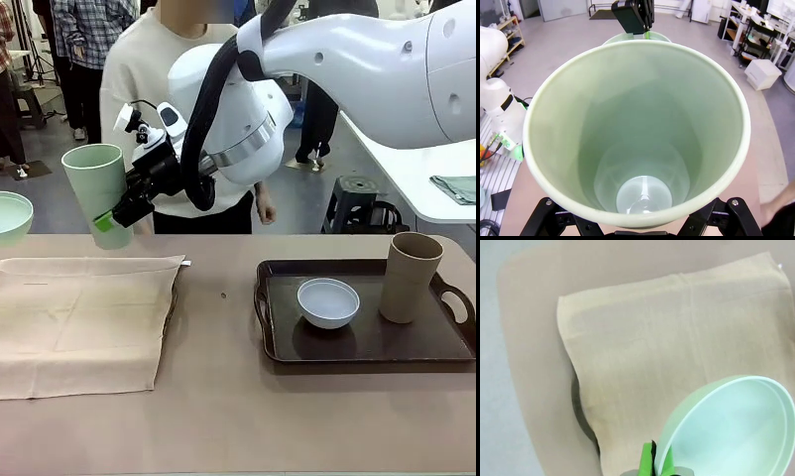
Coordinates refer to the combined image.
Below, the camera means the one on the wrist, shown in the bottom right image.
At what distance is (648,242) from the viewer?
1.242 feet

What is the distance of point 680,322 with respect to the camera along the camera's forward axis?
372 millimetres

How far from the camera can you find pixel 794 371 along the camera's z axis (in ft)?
1.426

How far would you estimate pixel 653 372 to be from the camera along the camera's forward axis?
369 mm

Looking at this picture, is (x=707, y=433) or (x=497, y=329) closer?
(x=707, y=433)

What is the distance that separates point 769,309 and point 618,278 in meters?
0.300

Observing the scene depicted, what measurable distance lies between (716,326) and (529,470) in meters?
0.409

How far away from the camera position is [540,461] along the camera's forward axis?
0.347 m

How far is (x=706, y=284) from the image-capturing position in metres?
0.379

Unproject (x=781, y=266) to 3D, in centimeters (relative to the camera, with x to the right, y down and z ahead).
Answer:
(32.3, -21.4, 43.1)

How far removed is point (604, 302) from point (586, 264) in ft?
0.246

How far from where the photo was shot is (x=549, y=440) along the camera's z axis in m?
0.350

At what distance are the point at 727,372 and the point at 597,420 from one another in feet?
0.766

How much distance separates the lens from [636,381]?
0.365 metres

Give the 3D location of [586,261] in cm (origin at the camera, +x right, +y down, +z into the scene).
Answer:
(-8.5, -16.3, 36.1)

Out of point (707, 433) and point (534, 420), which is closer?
point (707, 433)

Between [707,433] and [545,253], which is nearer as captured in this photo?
[707,433]
